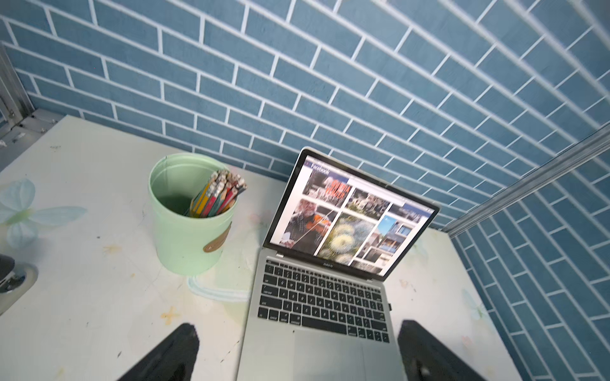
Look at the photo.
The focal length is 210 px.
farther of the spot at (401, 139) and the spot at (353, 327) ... the spot at (401, 139)
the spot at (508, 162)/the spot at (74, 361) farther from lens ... the spot at (508, 162)
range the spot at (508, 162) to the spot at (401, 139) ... 32.9 cm
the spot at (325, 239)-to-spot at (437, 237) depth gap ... 30.6 cm
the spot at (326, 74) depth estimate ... 40.2 cm
